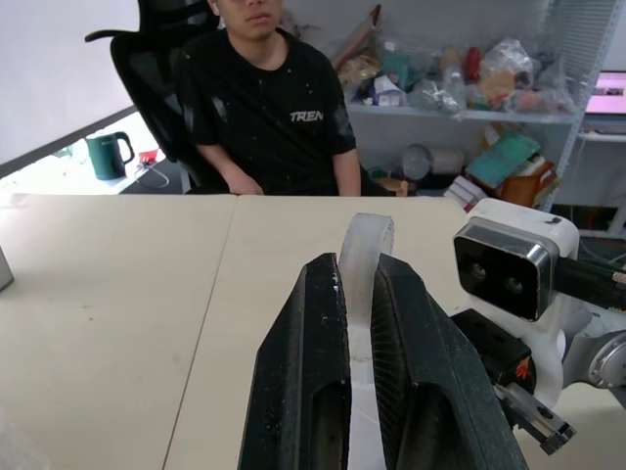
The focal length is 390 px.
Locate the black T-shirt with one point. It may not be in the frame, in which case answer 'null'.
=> x=270, y=107
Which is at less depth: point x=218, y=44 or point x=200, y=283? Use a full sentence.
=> When point x=218, y=44 and point x=200, y=283 are compared by distance to the camera, the closer is point x=200, y=283.
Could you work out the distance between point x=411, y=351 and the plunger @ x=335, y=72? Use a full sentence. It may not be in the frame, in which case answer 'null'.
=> null
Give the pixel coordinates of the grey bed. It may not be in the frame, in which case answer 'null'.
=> null
